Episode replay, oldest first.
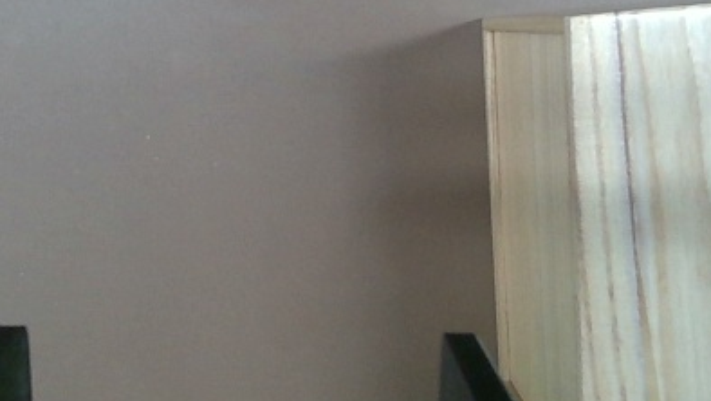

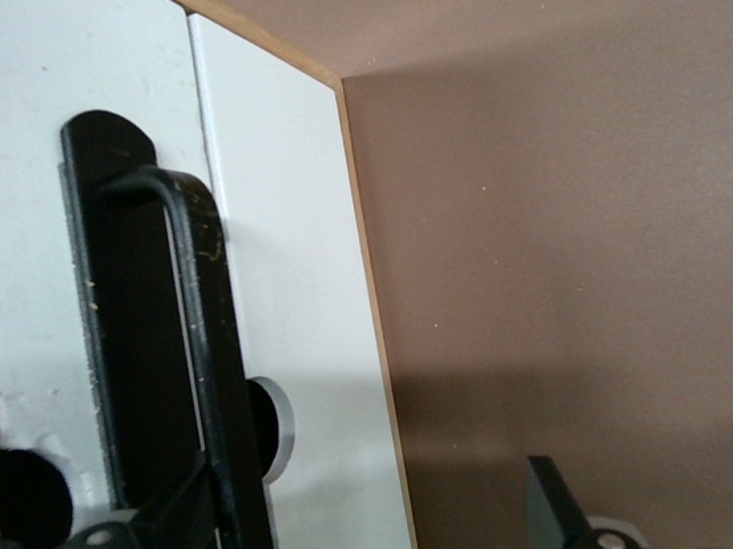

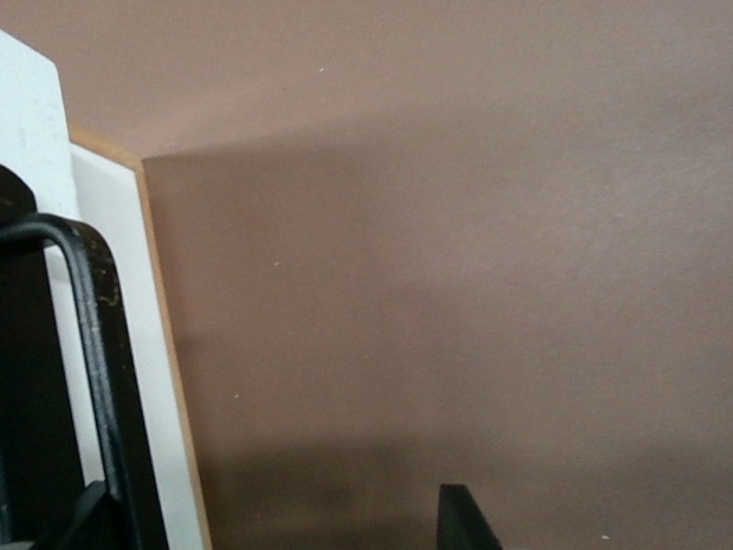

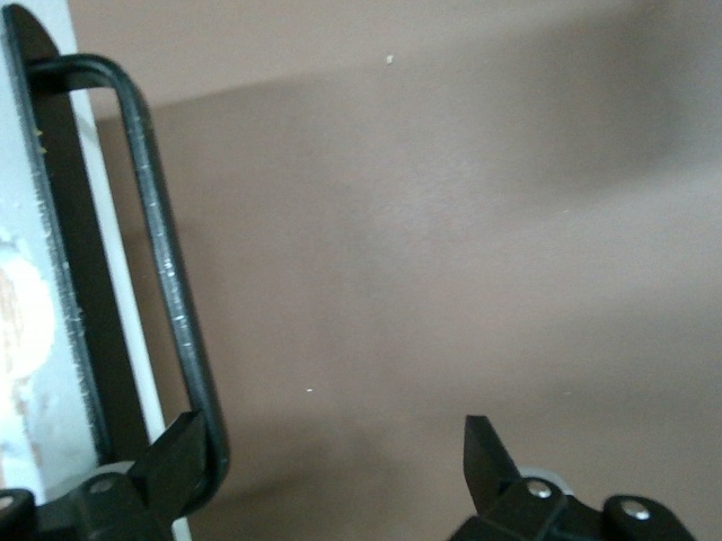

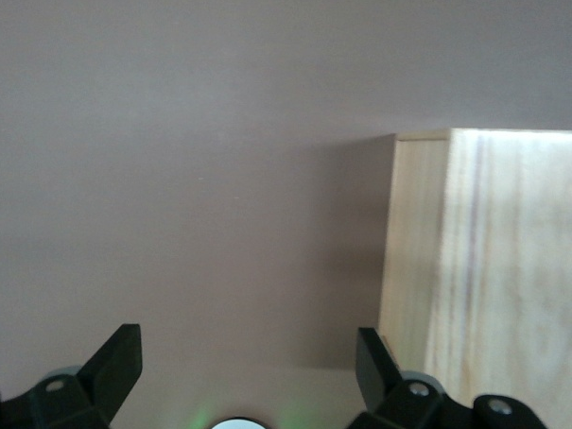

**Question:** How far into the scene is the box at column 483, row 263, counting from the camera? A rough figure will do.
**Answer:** 39 centimetres.

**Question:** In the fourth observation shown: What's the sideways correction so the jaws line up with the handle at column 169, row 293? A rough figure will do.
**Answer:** 6 centimetres to the left.

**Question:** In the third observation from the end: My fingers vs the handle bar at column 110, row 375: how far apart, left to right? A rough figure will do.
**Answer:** 4 centimetres to the left.

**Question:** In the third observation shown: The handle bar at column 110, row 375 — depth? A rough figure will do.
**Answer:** 14 centimetres.

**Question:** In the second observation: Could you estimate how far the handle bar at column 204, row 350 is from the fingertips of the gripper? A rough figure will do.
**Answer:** 7 centimetres.

